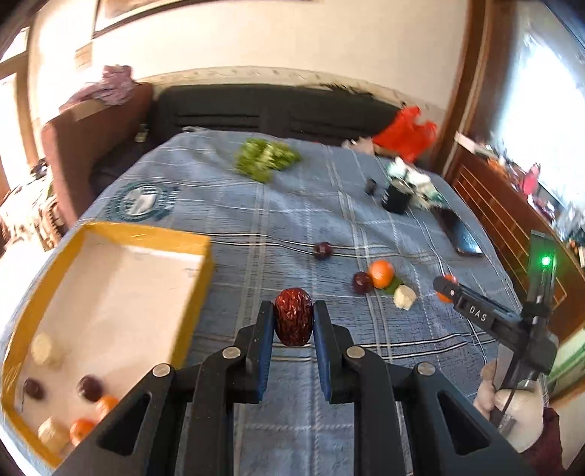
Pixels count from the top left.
How far away does the spot at pixel <343, 53> sit from the point where this was shot?
=> It's roughly 1.208 m from the lens.
Please estimate how far the spot at pixel <295, 73> lies from the spot at pixel <343, 53>.
=> roughly 0.369 m
How far away does the spot at pixel <326, 67> sit from the point where this was shot?
=> It's 1.289 m away.
I need the actual distance from the spot at pixel <273, 347> to the spot at pixel <326, 67>, not the on-screen one.
=> It comes to 1.709 m.
Between the spot at pixel <118, 146> and the spot at pixel <448, 111>, how far is it?
=> 2.217 m
what depth is the spot at pixel <295, 73> at
=> The spot at pixel <295, 73> sits about 1.323 m away.
Tell me how far into the scene the spot at pixel <118, 146> sits, measured from the camera.
=> Roughly 1.082 m.
Which one is closer up, the spot at pixel <448, 111> or the spot at pixel <450, 199>?
=> The nearer one is the spot at pixel <450, 199>.
